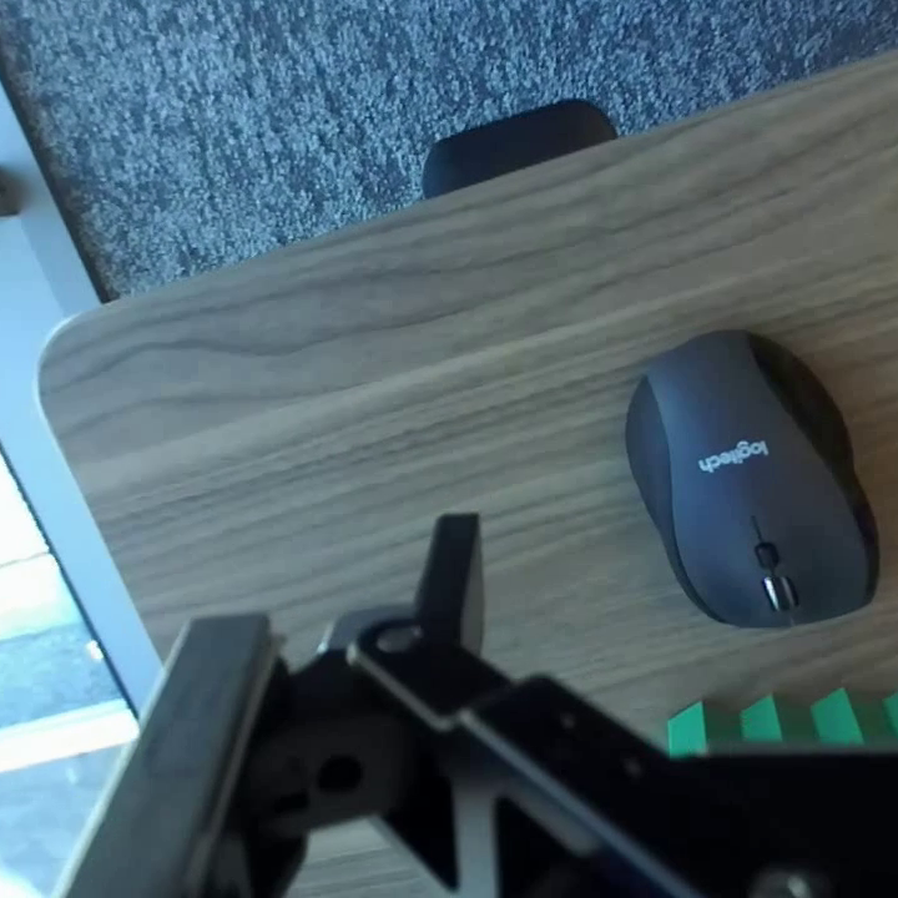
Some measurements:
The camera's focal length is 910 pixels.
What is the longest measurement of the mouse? 9.8cm.
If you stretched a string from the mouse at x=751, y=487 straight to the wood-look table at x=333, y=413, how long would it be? 14.5cm.
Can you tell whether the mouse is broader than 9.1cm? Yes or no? No.
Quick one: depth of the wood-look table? 31.8cm.
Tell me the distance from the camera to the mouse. 27.2cm.
